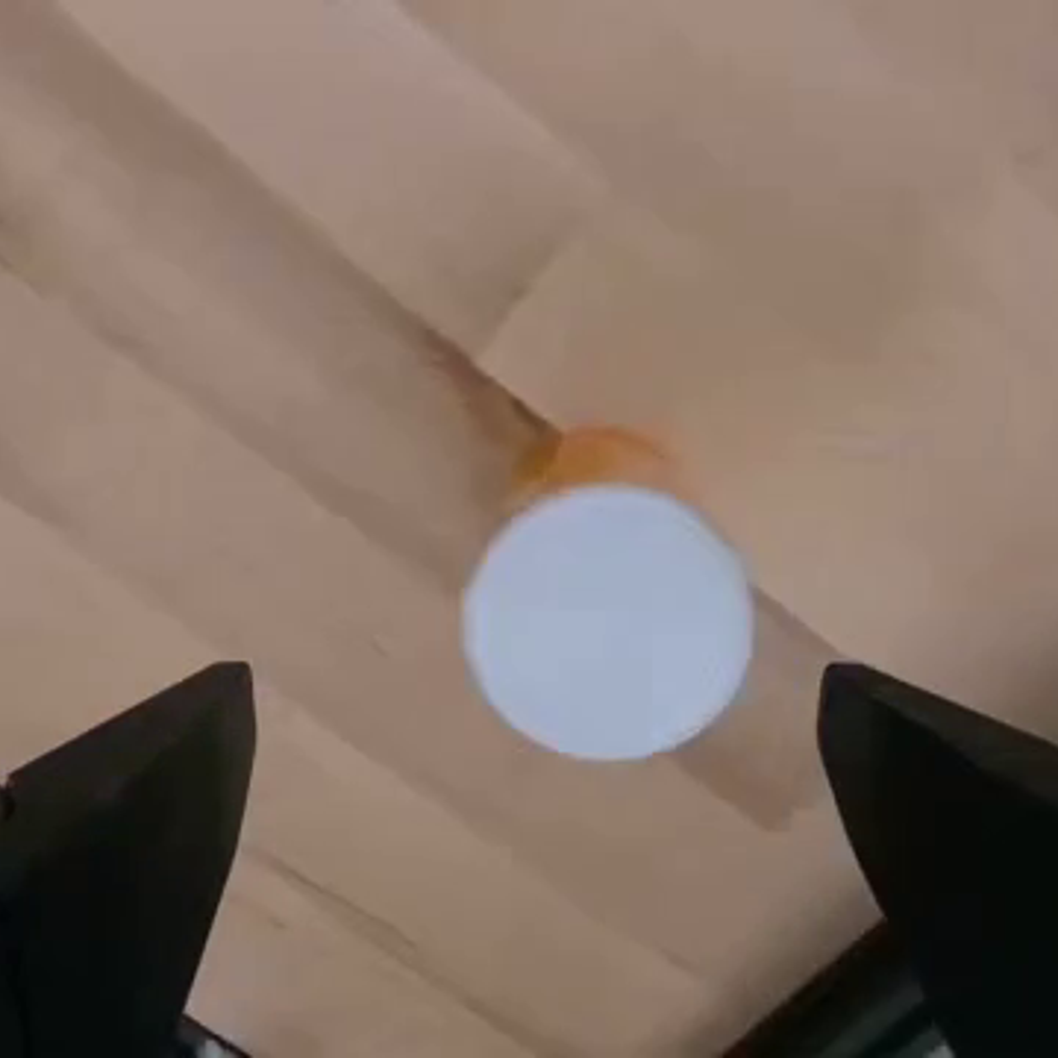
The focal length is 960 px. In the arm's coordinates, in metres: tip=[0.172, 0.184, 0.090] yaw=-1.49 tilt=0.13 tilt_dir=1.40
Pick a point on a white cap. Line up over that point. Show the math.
White cap: at (612, 592)
Spot straight below the gripper: (558, 573)
Offset right in the image ≈ 0.008 m
Offset up in the image ≈ -0.003 m
Image right, in the arm's axes = (cos(yaw), sin(yaw)) = (cos(-1.49), sin(-1.49)) = (0.081, -0.997)
Image up, in the arm's axes = (-sin(yaw), cos(yaw)) = (0.997, 0.081)
Move = offset right × image right + offset up × image up = 0.008 × (0.081, -0.997) + (-0.003) × (0.997, 0.081) = (-0.002, -0.008) m
Target = tip + move = (0.172, 0.184) + (-0.002, -0.008) = (0.170, 0.176) m
Distance to move = √((-0.002)² + (-0.008)²) = 0.008 m
Lined up before moving (within 0.02 m)? 0.008 < 0.02, so yes
